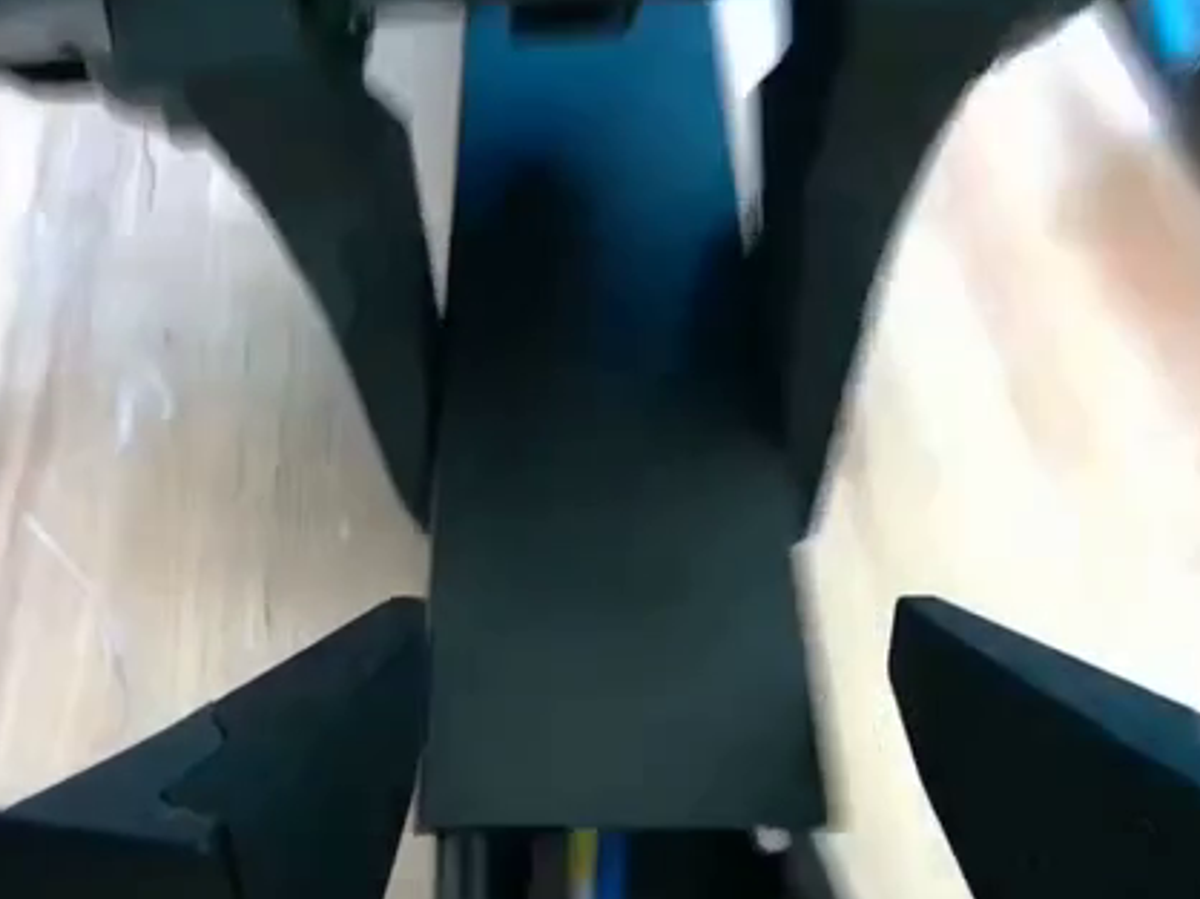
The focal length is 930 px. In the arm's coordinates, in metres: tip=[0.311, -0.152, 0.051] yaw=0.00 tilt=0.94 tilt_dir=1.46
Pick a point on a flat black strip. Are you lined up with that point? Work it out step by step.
Flat black strip: at (607, 535)
Where the gripper would land if lowered straight down: (632, 672)
Gap right in the image ≈ -0.003 m
Gap up in the image ≈ 0.019 m
Image right, in the arm's axes = (cos(yaw), sin(yaw)) = (cos(0.00), sin(0.00)) = (1.000, 0.000)
Image up, in the arm's axes = (-sin(yaw), cos(yaw)) = (0.000, 1.000)
Move = gap right * image right + gap up * image up = -0.003 * (1.000, 0.000) + 0.019 * (0.000, 1.000) = (-0.003, 0.019) m
Target = tip + move = (0.311, -0.152) + (-0.003, 0.019) = (0.308, -0.133) m
Length of the move = sqrt((-0.003)^2 + 0.019^2) = 0.019 m
Lined up (within 0.02 m)? 0.019 < 0.02, so yes
